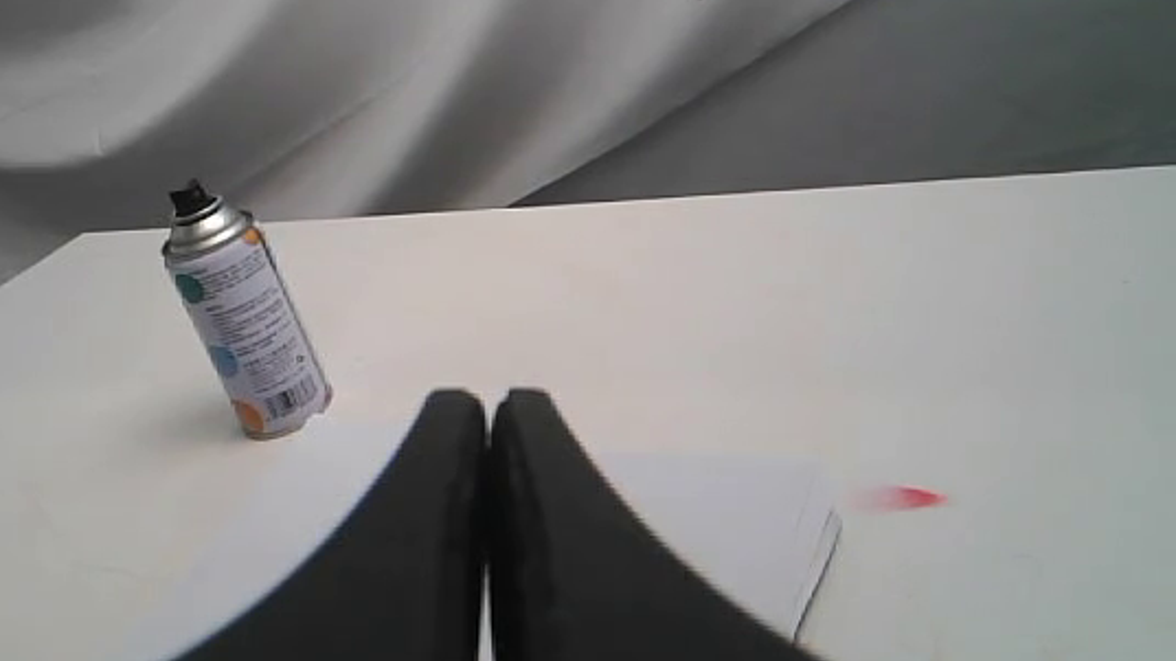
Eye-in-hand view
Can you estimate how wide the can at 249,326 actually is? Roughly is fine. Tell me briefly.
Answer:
The can at 249,326: about 58 millimetres.
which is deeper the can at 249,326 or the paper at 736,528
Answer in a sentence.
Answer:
It would be the can.
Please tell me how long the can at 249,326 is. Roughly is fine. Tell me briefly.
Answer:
Estimated 162 millimetres.
